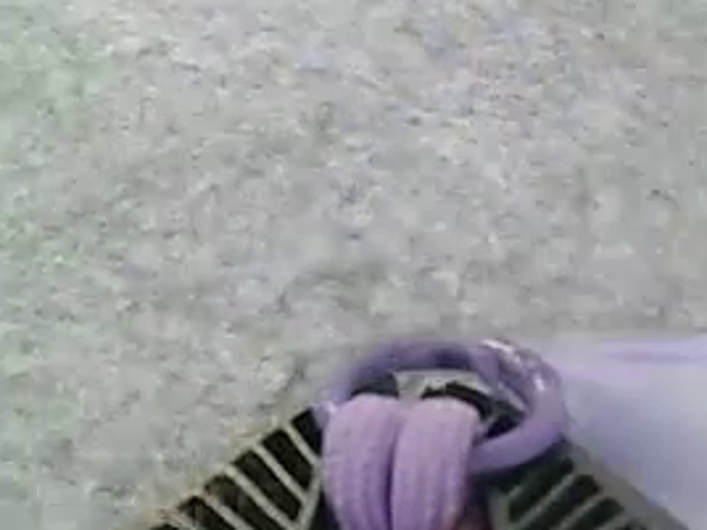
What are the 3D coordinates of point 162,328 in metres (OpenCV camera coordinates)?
(-0.050, 0.017, 0.329)

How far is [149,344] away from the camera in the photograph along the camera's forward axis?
0.33 meters

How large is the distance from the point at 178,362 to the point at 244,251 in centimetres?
4.2

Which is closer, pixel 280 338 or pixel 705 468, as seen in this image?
pixel 705 468

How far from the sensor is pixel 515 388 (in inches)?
4.74

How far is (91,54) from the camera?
16.52 inches

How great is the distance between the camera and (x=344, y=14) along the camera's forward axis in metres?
0.43

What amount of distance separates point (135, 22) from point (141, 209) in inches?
3.94

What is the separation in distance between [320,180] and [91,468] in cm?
11.3

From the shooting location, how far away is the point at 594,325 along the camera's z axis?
0.32 metres

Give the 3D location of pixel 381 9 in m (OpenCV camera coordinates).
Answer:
(0.010, -0.094, 0.433)

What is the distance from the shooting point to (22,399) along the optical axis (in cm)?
31.5

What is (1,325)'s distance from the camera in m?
0.33

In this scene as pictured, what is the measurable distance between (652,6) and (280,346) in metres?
0.20

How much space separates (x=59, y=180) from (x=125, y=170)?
1.9cm

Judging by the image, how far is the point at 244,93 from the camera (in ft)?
1.31

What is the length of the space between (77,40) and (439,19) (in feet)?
0.41

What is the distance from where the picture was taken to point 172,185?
0.37 meters

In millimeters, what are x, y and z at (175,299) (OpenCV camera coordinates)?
(-48, 9, 336)

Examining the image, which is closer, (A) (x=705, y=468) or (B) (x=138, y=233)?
(A) (x=705, y=468)
